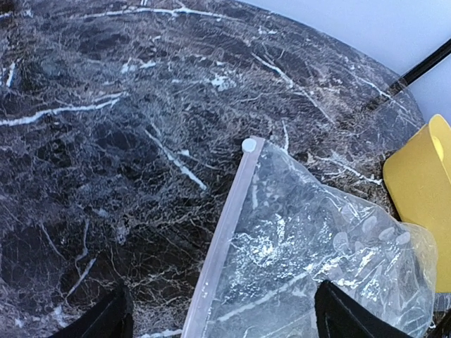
1. Is the target, the yellow tub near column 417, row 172, left or right of where the fingers are?
Right
2. What's the approach-axis offset to the yellow tub from the fingertips (inches)? Round it.
7 inches
